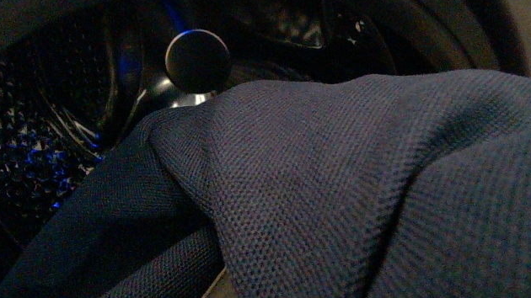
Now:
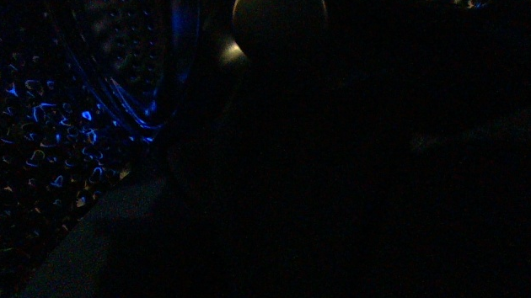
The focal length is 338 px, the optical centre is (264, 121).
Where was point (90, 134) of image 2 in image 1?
[55, 156]
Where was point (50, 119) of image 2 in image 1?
[26, 146]
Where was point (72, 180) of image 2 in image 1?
[47, 191]
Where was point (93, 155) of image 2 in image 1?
[59, 172]
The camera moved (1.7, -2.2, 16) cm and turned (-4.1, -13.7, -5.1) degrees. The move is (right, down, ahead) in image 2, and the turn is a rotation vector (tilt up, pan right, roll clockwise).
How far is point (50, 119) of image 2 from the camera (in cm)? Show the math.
In image 1: (26, 146)
Lens distortion: small
Without the rotation = (26, 146) rotated by (4.1, 13.7, 5.1) degrees = (131, 105)
Shift in x = 131 − 50 = 81 px
Pixels from centre = 131 − 264 = -133 px
Depth = (focal length × move right − pixels from centre × move ahead) / shift = (338 × 1.7 − (-133) × 16) / 81 = (574.6 − (-2128)) / 81 = 2702.6 / 81 = 33.4 cm
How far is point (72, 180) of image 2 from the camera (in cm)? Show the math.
In image 1: (47, 191)
Lens distortion: small
Without the rotation = (47, 191) rotated by (4.1, 13.7, 5.1) degrees = (145, 146)
Shift in x = 145 − 72 = 73 px
Pixels from centre = 145 − 264 = -119 px
Depth = (focal length × move right − pixels from centre × move ahead) / shift = (338 × 1.7 − (-119) × 16) / 73 = (574.6 − (-1904)) / 73 = 2478.6 / 73 = 34.0 cm
